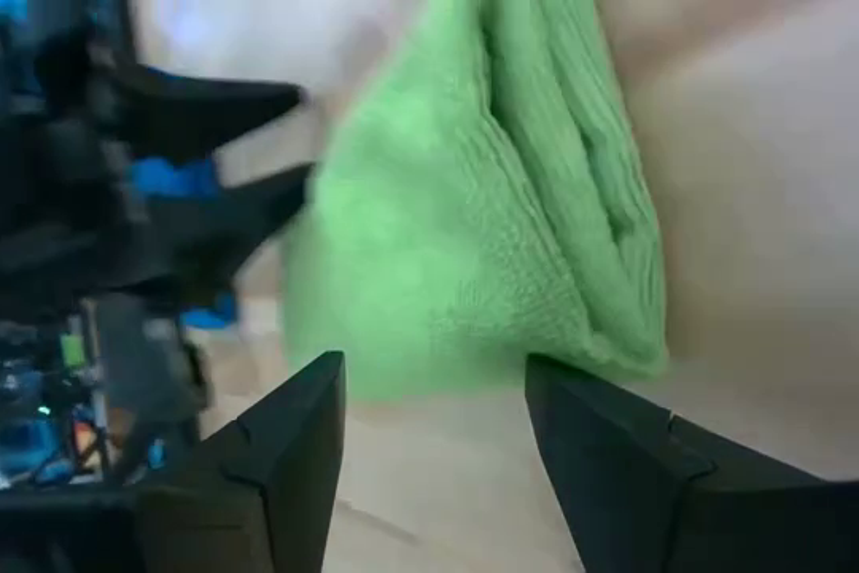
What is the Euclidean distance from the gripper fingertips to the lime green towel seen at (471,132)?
Straight-line range from the fingertips to the lime green towel seen at (471,132): 55 mm.

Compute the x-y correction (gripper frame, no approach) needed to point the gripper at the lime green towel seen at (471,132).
Aligning the claw with the lime green towel seen at (471,132) in the end effector's frame takes 6 mm to the right and 47 mm up.

